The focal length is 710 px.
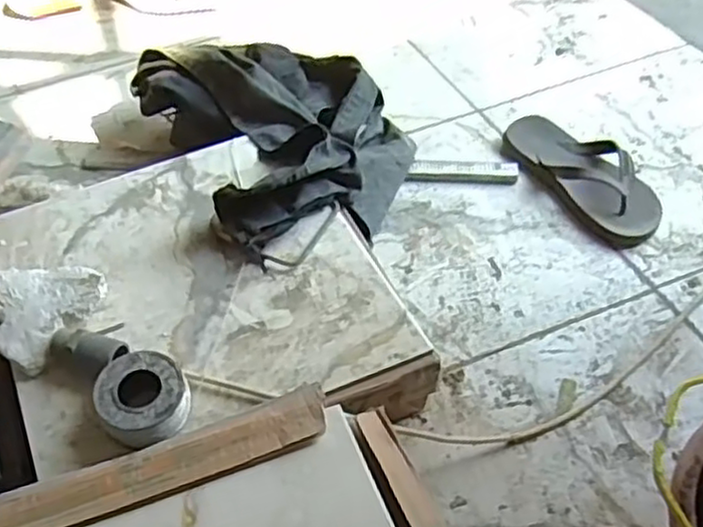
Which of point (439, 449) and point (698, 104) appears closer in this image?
point (439, 449)

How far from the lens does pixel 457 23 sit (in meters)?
1.394

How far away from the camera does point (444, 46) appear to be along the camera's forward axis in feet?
4.360

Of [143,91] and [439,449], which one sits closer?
[439,449]

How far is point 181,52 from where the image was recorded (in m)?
1.030

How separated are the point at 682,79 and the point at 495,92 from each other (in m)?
0.309

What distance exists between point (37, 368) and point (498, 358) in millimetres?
521

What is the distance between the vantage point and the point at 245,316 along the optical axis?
73.8cm

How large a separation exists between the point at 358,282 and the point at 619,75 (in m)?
0.730

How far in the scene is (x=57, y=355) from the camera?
67.2 centimetres

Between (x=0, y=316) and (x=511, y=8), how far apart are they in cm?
112.5

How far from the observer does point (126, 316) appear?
2.399ft

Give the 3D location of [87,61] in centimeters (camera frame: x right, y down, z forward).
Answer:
(-49.0, -36.8, 128.8)

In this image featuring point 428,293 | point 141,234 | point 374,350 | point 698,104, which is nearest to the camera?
point 374,350

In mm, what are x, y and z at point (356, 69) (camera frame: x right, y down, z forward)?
(0, -276, 1061)

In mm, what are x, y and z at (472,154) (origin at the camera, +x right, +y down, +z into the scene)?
(175, -160, 1123)

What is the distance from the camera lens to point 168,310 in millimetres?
742

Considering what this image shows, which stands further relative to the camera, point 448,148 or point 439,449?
point 448,148

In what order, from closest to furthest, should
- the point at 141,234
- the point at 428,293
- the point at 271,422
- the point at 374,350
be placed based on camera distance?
the point at 271,422 → the point at 374,350 → the point at 141,234 → the point at 428,293

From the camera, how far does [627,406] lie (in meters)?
0.820

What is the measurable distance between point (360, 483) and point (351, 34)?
3.312 ft

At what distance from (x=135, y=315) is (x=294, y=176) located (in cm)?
23.3

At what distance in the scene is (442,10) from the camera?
4.678 ft
